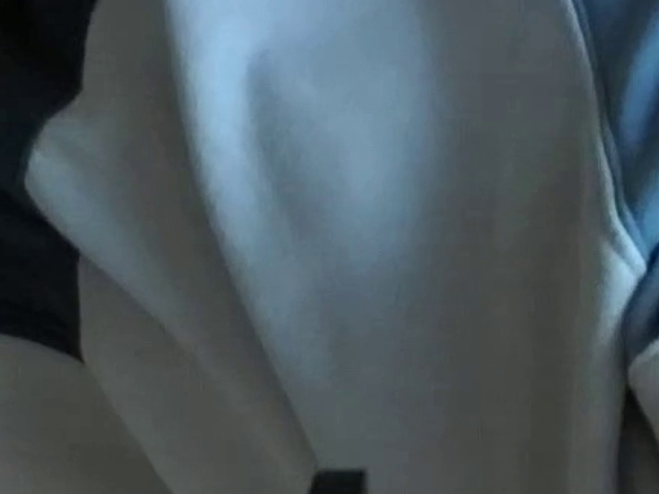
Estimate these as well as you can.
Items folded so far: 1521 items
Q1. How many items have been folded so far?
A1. So far, 1521 items have been folded.

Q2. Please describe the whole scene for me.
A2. This is a close view of pale, greyish cloth with soft folds running down it. There is something dark along the left side and something bluish at the upper right. The light is dim and cool, and a small dark shape pokes in at the bottom edge.

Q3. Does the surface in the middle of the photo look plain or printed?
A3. Plain, with no print

Q4. Need to know the nearer one: the spot at (49, 310) or the spot at (412, 186).
A4. spot at (412, 186)

Q5. please estimate depth for the spot at (394, 275)
(Unit: mm) A rough figure will do.
A5. 370

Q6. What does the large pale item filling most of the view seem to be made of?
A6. It seems to be made of soft fabric.

Q7. How much distance separates the camera from the spot at (534, 212)? (Unit: mm) A rough figure will do.
A7. 335

